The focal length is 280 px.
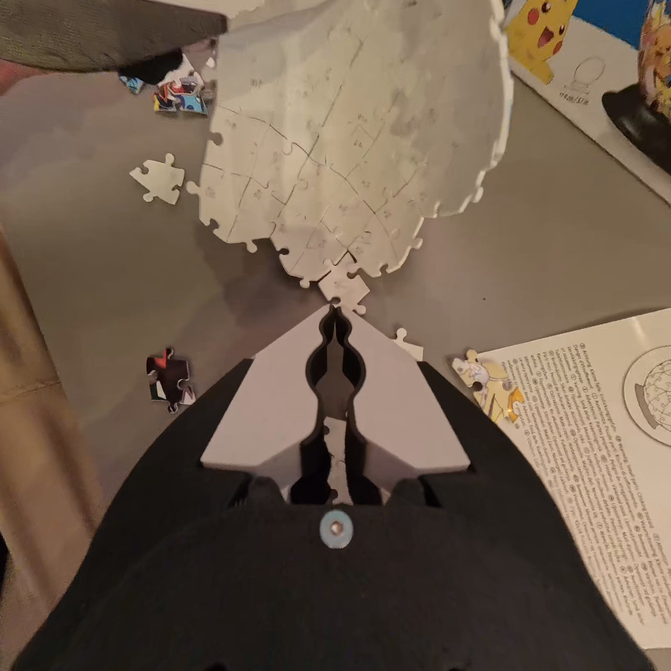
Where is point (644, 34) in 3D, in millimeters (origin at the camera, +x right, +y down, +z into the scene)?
(134, -130, 122)

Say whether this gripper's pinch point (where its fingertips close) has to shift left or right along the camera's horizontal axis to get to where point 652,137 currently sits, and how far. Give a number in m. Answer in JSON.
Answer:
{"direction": "right", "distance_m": 0.159}

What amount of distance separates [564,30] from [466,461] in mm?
215

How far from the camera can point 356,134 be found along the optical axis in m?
0.14

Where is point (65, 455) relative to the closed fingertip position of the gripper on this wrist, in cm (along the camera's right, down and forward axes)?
(-18.1, 9.5, 3.6)

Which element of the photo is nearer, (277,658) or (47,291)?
(277,658)

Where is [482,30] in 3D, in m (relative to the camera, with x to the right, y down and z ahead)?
(0.043, -0.089, 0.082)

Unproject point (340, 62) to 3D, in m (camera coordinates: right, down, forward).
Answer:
(0.002, -0.119, 0.123)

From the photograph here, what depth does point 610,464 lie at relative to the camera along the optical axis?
143 millimetres

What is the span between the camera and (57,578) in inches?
7.01

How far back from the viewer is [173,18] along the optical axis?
7.1 cm

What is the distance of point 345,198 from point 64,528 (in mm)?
273

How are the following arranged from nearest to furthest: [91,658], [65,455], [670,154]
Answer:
[91,658], [670,154], [65,455]

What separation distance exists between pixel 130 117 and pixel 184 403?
0.674 ft

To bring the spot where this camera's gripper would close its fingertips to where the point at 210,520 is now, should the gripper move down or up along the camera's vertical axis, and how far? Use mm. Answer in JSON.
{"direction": "down", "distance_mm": 48}

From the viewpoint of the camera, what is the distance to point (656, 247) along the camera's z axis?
154 mm

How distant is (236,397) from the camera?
0.08 meters

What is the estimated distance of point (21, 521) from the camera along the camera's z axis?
0.590 ft

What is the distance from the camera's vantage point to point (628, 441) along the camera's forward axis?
5.62 inches

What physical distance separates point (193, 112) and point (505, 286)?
234mm

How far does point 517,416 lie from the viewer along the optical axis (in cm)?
15.0

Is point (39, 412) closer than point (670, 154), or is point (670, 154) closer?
point (670, 154)

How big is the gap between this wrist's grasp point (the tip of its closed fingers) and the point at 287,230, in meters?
0.06

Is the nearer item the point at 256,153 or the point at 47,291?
the point at 256,153

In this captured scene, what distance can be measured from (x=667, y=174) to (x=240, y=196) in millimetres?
224

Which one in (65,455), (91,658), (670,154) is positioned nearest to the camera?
(91,658)

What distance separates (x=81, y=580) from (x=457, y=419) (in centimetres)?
8.2
